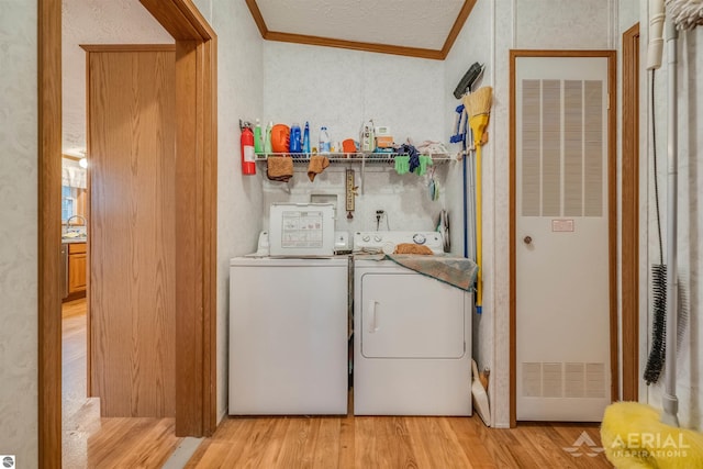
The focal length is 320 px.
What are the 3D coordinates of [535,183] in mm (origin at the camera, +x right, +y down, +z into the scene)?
(1030, -283, 1812)

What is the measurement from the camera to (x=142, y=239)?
6.31ft

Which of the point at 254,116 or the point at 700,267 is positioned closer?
the point at 700,267

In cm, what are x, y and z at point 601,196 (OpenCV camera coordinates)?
(138, -21, 179)

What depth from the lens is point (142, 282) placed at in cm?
193

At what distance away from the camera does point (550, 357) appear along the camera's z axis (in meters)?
1.83

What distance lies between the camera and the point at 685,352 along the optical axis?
38.6 inches

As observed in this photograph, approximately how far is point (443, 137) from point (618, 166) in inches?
50.7

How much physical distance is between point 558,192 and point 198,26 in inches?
81.6

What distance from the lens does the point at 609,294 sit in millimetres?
1797

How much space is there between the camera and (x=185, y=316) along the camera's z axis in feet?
5.55

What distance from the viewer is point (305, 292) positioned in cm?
190

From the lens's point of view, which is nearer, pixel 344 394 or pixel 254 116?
pixel 344 394

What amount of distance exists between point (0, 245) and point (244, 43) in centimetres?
200

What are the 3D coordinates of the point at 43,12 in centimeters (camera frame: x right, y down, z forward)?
(-75, -54, 79)

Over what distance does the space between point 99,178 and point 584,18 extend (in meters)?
2.94

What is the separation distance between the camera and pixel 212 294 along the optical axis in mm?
1745

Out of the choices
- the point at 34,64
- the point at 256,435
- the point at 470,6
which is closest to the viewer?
the point at 34,64

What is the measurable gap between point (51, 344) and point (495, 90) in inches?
84.7

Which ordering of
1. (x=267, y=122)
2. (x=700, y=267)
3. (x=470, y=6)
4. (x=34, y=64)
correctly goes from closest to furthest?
(x=34, y=64) → (x=700, y=267) → (x=470, y=6) → (x=267, y=122)

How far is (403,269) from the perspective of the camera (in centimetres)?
192

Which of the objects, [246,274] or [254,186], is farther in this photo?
[254,186]

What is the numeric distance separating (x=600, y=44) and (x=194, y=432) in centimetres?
306
